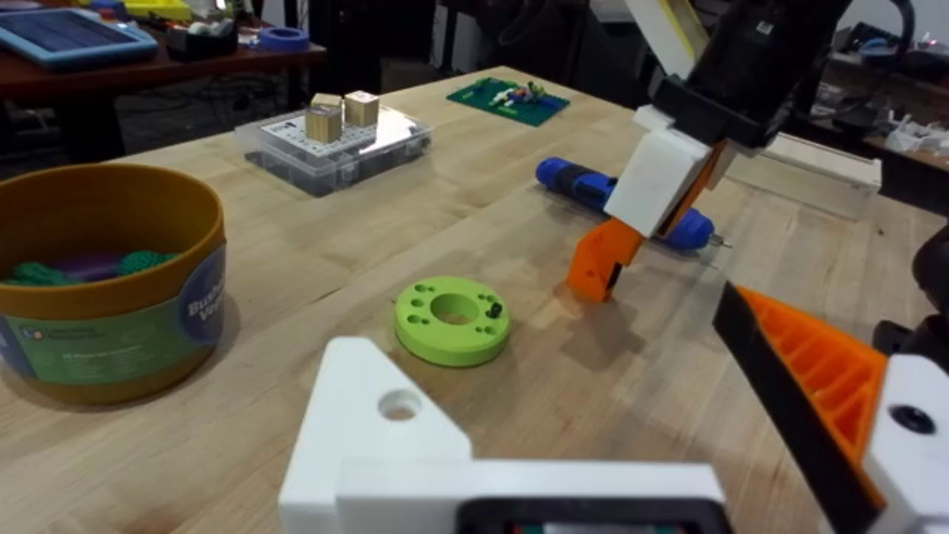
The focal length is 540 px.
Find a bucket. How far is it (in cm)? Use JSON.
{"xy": [104, 298], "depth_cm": 27.3}
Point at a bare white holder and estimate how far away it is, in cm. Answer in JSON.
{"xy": [378, 432], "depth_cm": 10.1}
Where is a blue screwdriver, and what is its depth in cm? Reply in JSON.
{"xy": [576, 181], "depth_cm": 60.4}
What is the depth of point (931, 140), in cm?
135.7
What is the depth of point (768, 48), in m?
0.29
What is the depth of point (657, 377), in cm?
40.8
